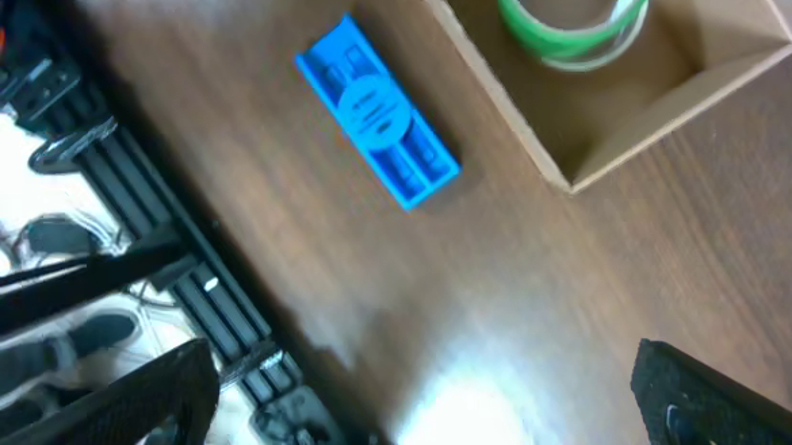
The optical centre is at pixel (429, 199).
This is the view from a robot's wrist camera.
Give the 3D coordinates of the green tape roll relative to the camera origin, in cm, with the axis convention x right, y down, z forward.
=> [8.6, -10.3, 29.2]
